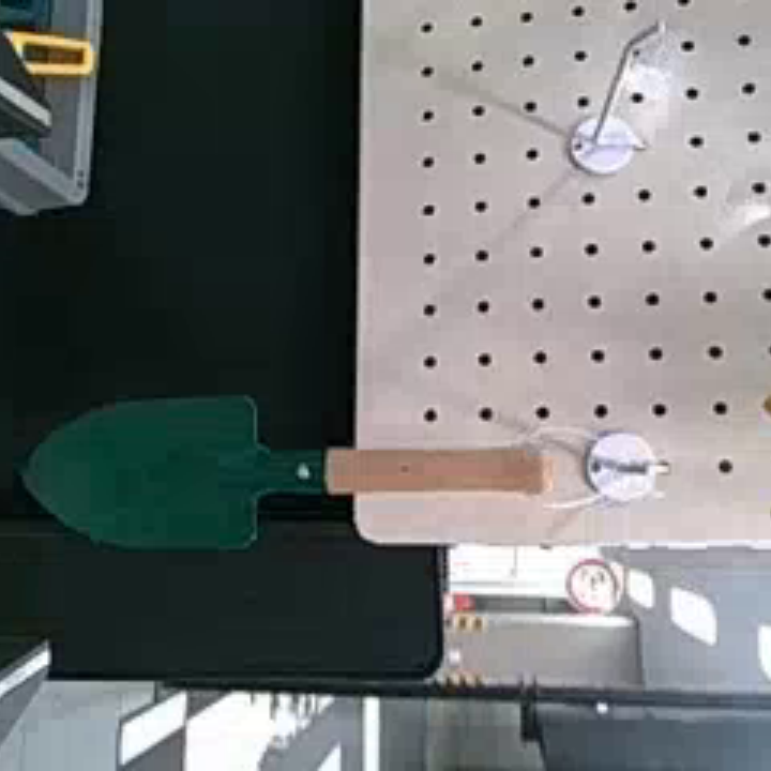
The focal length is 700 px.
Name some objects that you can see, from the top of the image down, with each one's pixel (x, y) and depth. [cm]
yellow-handled tool: [36, 49]; 30.5 cm
metal hook: [599, 146]; 37.5 cm

